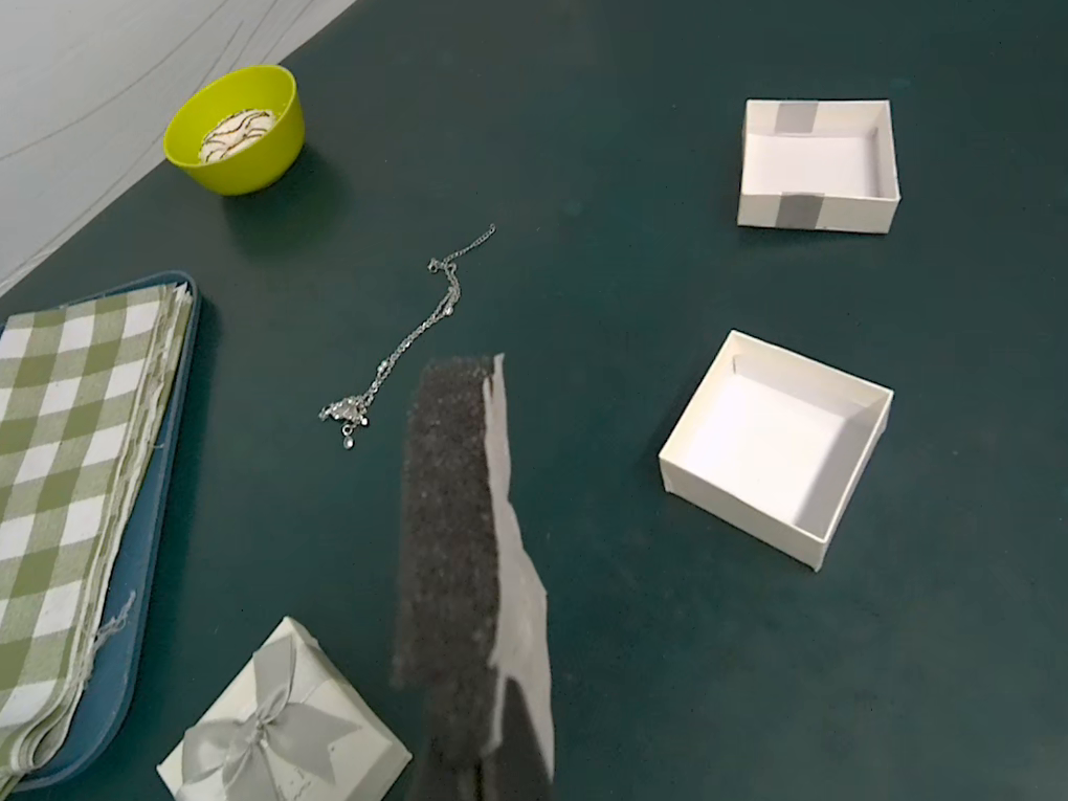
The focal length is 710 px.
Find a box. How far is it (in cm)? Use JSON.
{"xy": [769, 447], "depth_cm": 31.9}
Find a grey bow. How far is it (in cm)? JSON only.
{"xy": [287, 727], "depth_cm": 28.0}
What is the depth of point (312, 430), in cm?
41.2
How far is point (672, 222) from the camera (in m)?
0.423
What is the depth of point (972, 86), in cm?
41.5
